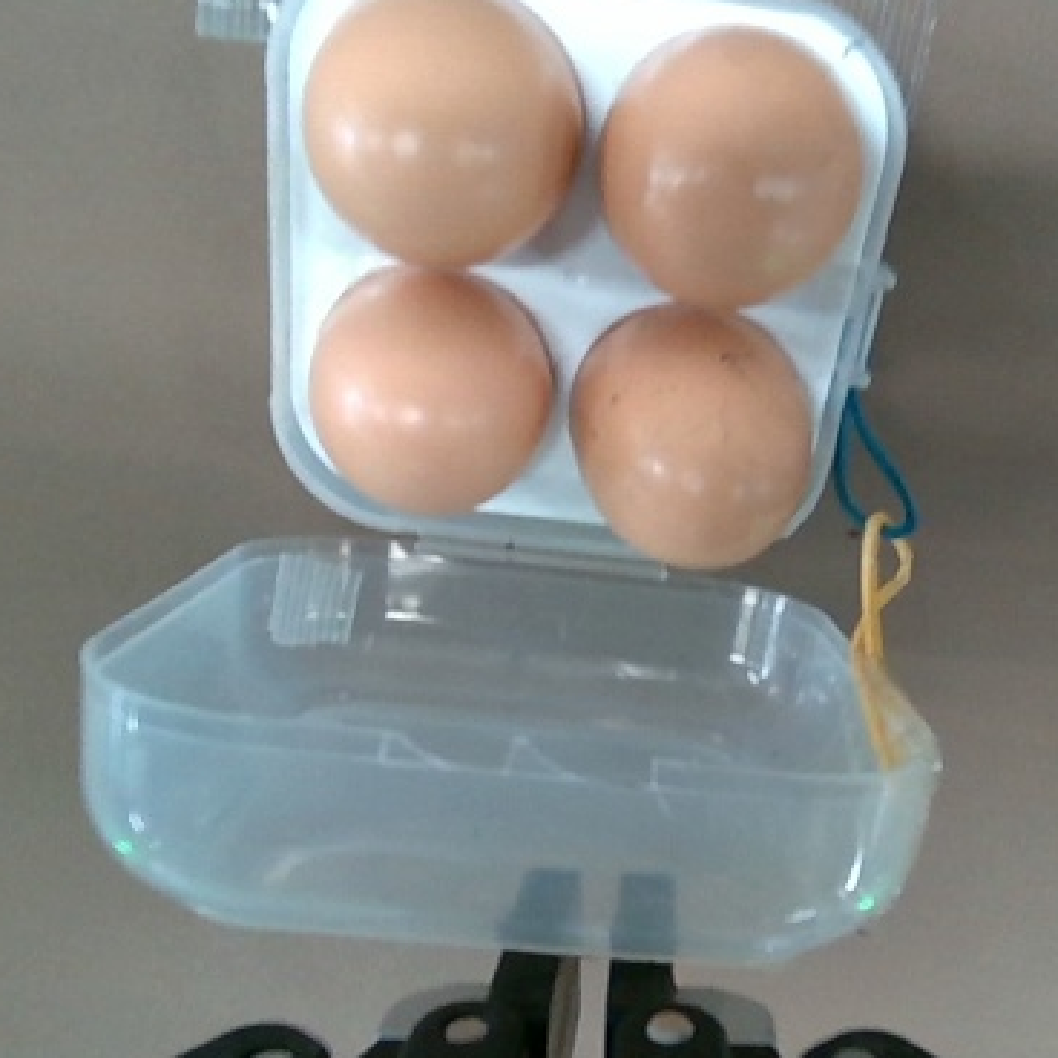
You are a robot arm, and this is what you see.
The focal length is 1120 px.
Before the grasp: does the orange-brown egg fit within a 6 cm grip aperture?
Yes

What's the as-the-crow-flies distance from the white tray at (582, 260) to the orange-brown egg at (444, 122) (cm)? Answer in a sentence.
The real-world distance between the white tray and the orange-brown egg is approximately 3.6 cm.

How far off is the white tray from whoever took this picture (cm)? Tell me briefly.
The depth of the white tray is 19.2 cm.

